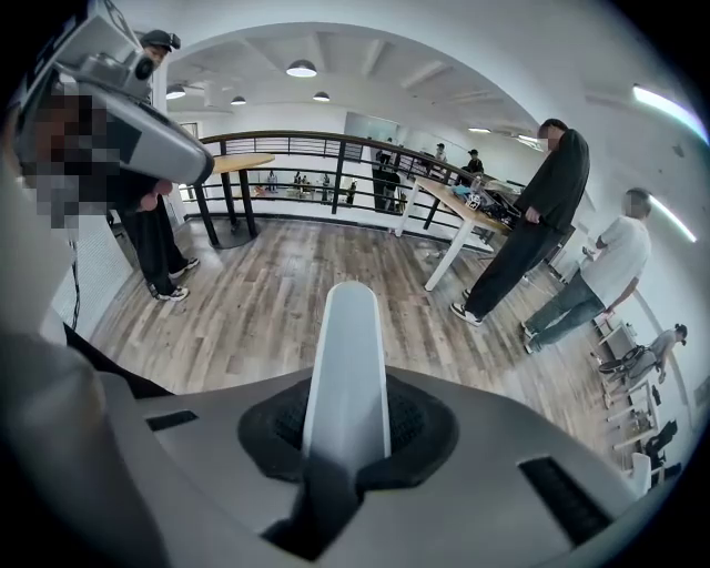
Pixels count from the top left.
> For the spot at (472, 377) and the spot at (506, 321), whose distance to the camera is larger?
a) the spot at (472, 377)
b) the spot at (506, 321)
b
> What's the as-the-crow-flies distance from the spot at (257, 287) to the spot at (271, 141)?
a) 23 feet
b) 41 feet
a
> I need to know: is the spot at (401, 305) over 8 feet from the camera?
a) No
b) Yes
a
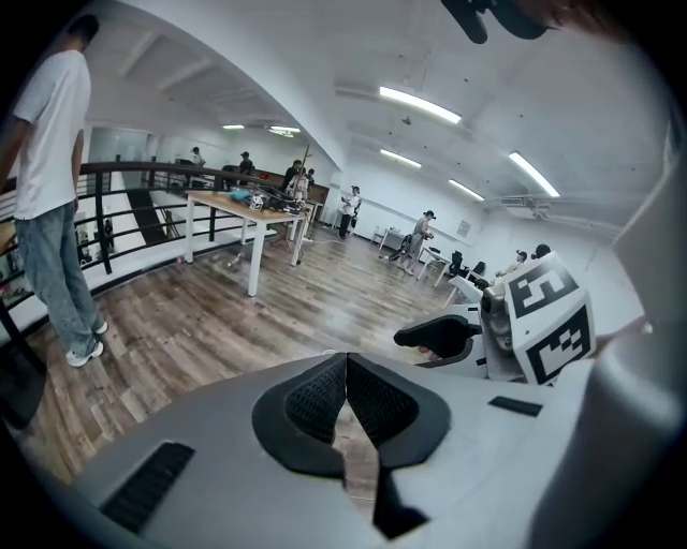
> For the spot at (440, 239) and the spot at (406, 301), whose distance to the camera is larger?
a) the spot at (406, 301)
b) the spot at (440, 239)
b
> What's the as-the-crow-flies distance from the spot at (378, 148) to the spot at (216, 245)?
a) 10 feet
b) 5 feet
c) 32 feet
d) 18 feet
d
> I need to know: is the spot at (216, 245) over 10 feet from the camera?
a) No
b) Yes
a
